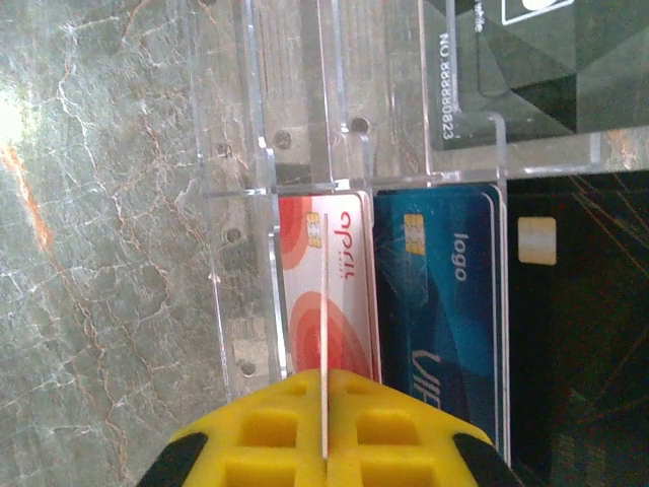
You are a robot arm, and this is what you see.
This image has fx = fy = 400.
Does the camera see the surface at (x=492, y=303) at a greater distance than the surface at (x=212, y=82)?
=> no
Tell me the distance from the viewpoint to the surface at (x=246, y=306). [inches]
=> About 7.0 inches.
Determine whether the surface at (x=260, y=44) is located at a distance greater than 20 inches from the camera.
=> no
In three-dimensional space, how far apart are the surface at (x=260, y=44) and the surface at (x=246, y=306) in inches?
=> About 4.4 inches.
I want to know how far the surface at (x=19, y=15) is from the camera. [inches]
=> It's about 6.0 inches away.
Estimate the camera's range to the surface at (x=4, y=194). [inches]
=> About 6.3 inches.
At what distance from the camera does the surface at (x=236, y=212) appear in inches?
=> Approximately 6.8 inches.
